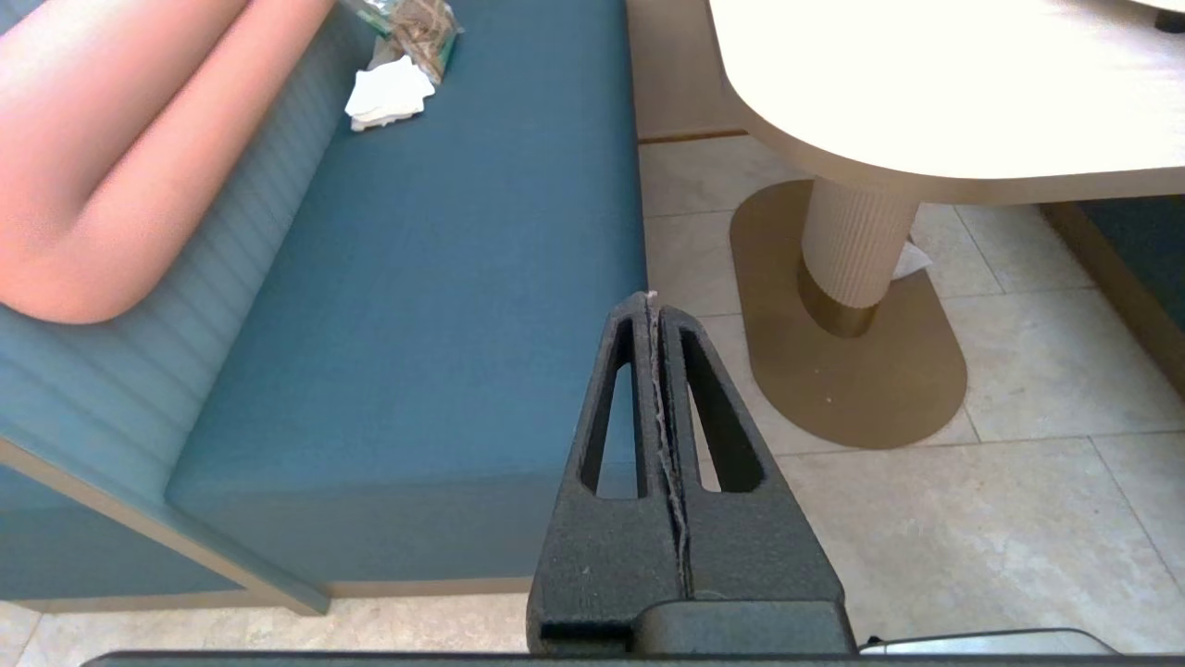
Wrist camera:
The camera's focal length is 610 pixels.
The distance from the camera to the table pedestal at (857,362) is 116cm.
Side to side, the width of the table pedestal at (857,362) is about 41cm.
